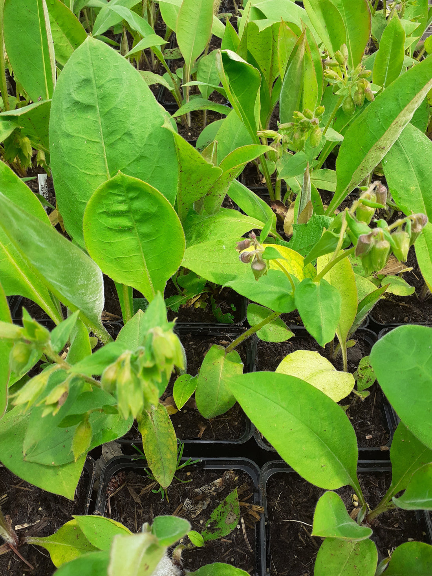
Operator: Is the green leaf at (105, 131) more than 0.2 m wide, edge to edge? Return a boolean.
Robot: false
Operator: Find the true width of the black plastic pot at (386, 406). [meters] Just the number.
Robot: 0.101
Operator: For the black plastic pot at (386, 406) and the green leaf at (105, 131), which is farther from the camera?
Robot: black plastic pot
